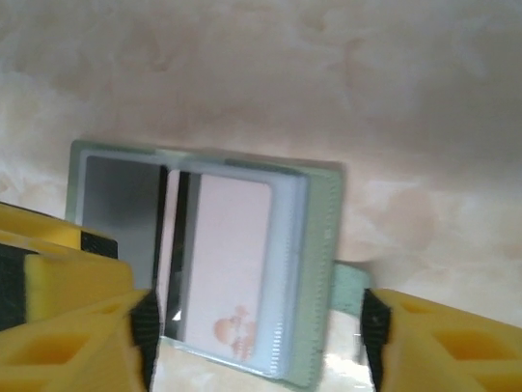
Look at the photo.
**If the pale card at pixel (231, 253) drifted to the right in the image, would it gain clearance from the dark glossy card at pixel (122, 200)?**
yes

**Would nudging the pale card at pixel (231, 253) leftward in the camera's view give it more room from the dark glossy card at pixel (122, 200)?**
no

